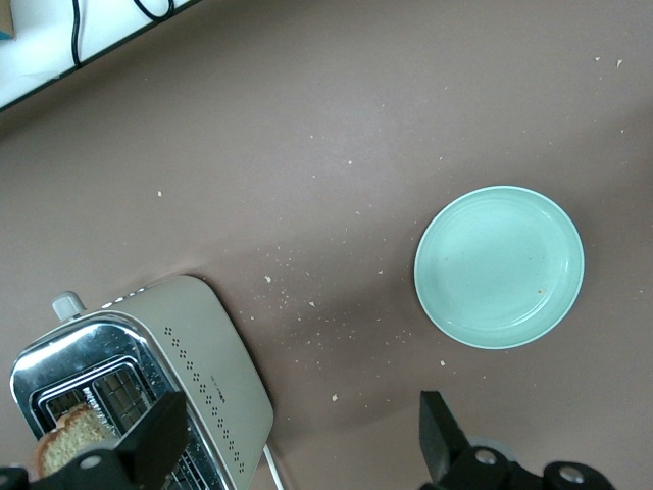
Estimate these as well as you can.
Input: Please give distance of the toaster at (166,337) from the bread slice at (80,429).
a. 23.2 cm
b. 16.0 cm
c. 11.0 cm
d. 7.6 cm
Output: c. 11.0 cm
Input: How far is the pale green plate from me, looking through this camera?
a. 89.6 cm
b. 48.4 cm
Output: b. 48.4 cm
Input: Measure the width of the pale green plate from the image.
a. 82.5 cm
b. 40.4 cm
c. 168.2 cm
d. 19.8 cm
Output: d. 19.8 cm
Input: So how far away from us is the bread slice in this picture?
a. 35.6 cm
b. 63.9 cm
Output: a. 35.6 cm
